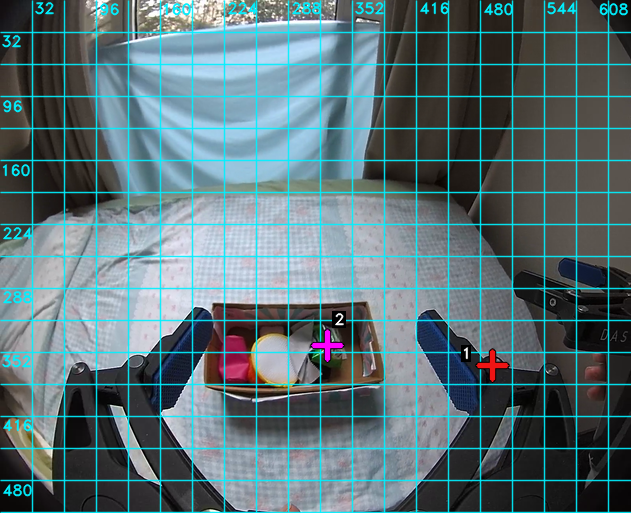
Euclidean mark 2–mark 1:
41.6 cm.
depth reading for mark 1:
6.2 cm.
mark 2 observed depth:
44.5 cm.
